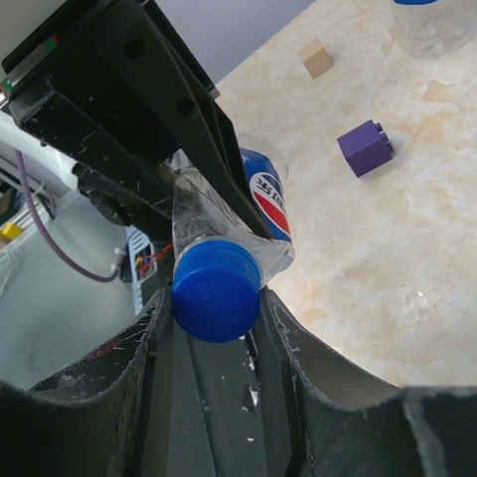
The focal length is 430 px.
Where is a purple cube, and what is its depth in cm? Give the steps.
Pixel: (366, 146)
Endpoints: (346, 159), (386, 136)
Size in pixels = √((386 - 346)² + (159 - 136)²) = 46 px
Actual size ≈ 4.2 cm
Distance = focal length × actual size / size in pixels = 430 × 4.2 / 46 = 39.3 cm
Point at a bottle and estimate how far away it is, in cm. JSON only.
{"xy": [229, 262], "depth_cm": 13.7}
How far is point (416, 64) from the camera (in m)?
0.462
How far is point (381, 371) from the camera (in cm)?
32.5
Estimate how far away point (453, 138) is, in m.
0.389
